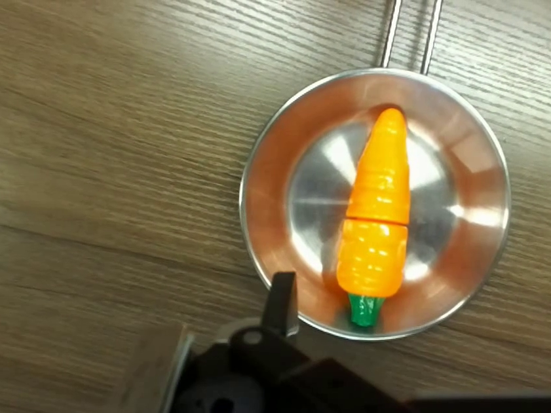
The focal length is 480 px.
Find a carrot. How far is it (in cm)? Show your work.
Location: (373, 234)
Endpoints: (361, 325), (392, 108)
Span in pixels = √((392 - 361)² + (325 - 108)²) = 219 px
Actual span ≈ 11.5 cm
Distance from the camera = focal length · actual span / span in pixels = 480 · 11.5 / 219 = 25.2 cm
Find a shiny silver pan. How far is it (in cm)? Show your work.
Location: (298, 177)
Endpoints: (325, 78), (427, 327)
Span in pixels = √((427 - 325)² + (327 - 78)²) = 269 px
Actual span ≈ 14.0 cm
Distance from the camera = focal length · actual span / span in pixels = 480 · 14.0 / 269 = 25.0 cm
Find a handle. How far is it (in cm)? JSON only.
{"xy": [426, 59], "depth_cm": 26.2}
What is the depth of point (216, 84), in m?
0.26
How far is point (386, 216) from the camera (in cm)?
23.9
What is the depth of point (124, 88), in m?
0.26
